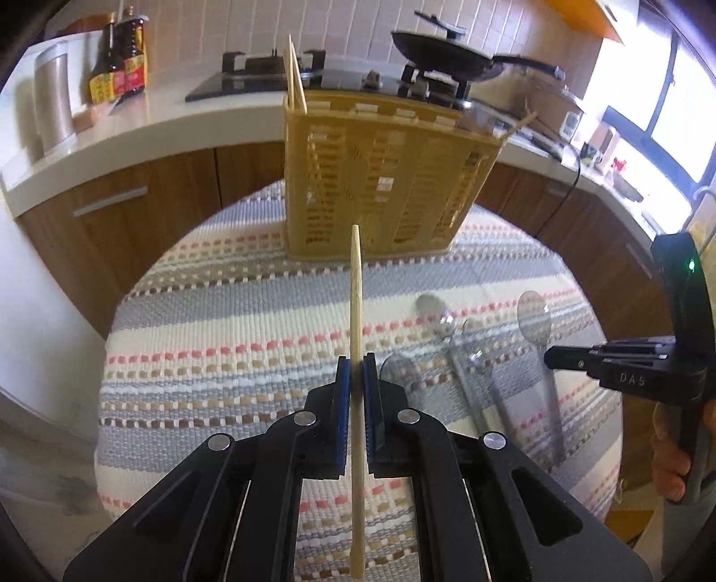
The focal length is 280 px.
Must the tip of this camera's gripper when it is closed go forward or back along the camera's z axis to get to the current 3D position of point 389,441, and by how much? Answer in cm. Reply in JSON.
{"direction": "back", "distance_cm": 5.9}

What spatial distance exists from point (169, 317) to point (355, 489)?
0.205m

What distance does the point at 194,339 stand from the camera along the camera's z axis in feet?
0.644

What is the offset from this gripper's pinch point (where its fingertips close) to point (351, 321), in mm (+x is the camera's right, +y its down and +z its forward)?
(-3, -23, 5)

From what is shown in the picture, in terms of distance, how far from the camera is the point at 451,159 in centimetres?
19.7

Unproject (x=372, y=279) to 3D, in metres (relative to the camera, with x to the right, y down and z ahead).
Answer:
(0.014, -0.017, 0.264)

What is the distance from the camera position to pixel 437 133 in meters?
0.173

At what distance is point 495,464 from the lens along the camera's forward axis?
2.15 inches

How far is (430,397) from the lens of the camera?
203mm

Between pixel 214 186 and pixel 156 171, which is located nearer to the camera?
pixel 156 171

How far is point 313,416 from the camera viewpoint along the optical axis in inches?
3.06

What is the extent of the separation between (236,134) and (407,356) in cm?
31.2

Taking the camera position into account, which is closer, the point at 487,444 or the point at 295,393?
the point at 487,444

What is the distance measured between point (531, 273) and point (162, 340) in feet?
1.398

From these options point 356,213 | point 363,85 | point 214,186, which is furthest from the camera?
point 363,85

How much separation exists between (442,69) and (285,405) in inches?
28.82

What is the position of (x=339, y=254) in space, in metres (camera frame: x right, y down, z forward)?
(-0.018, -0.041, 0.267)

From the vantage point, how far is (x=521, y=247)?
34.8 cm

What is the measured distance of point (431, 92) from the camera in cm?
51.5

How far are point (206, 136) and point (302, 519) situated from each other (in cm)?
38.7

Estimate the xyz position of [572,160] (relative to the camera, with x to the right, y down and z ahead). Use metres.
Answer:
(0.644, -0.410, 0.561)

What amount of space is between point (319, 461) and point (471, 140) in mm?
231

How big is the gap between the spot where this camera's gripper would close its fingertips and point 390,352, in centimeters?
9.7

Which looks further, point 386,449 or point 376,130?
point 376,130

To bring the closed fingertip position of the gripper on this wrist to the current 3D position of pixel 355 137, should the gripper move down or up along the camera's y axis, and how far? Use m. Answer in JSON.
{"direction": "up", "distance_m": 0.145}

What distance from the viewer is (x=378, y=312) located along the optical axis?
0.796 ft

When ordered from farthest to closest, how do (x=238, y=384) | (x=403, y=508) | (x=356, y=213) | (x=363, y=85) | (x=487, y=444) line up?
(x=363, y=85) → (x=356, y=213) → (x=238, y=384) → (x=403, y=508) → (x=487, y=444)
